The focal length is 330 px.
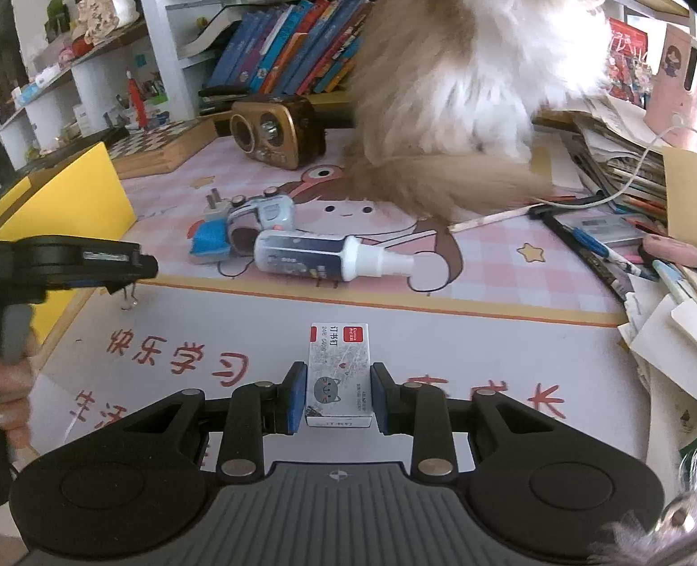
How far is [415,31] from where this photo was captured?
0.256 metres

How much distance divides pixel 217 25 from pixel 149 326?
0.545 meters

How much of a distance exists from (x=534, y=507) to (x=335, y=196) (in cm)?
32.7

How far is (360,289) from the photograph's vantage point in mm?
241

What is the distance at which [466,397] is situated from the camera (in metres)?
0.173

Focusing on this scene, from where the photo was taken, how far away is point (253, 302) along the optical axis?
241 millimetres

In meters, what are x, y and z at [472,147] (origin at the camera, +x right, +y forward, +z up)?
(0.128, 0.308, 0.139)

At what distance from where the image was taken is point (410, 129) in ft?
0.971

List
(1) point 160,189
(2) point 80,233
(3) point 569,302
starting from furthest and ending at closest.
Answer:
1. (1) point 160,189
2. (2) point 80,233
3. (3) point 569,302

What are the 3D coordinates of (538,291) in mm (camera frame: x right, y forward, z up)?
(142, 221, -6)

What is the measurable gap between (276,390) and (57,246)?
0.465 ft

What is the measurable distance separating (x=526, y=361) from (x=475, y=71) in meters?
0.253

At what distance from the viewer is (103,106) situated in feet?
2.188

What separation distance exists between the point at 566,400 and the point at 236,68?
2.322 feet

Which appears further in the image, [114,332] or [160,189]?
[160,189]

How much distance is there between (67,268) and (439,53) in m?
0.333

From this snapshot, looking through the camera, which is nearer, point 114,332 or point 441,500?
point 441,500

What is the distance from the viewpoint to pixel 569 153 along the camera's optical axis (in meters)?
0.375

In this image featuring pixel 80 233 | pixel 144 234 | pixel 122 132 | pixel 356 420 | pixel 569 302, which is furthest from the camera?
pixel 122 132

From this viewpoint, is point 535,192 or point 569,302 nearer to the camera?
point 569,302

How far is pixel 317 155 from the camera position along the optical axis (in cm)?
40.1

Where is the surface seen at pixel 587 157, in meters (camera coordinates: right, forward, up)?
(0.331, 0.351, 0.173)

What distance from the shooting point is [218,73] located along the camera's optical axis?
21.48 inches
